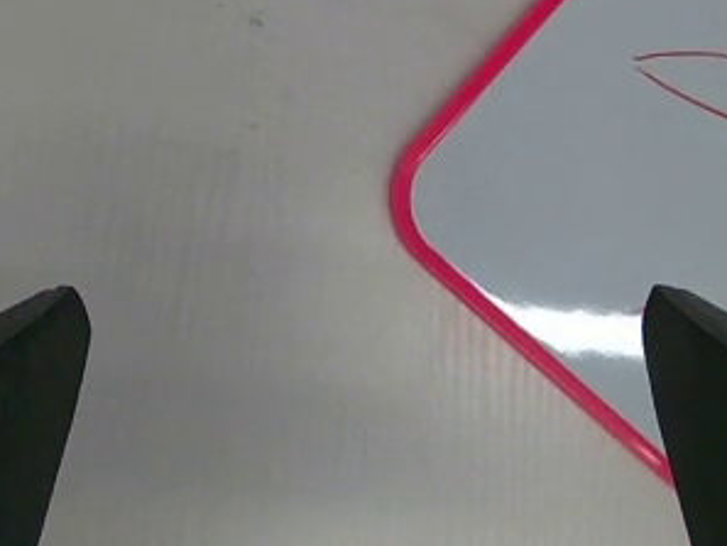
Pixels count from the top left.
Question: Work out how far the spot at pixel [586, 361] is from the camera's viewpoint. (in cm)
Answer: ~30.8 cm.

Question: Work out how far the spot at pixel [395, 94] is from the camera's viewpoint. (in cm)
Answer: ~30.5 cm.

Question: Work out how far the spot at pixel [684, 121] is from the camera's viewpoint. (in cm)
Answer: ~31.2 cm.

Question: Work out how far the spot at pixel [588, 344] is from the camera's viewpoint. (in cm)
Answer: ~30.8 cm.

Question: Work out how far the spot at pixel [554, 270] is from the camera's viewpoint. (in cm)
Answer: ~30.7 cm.

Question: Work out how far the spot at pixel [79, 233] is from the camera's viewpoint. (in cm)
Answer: ~29.6 cm.

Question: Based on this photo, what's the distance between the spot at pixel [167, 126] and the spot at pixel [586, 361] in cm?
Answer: ~15.5 cm.

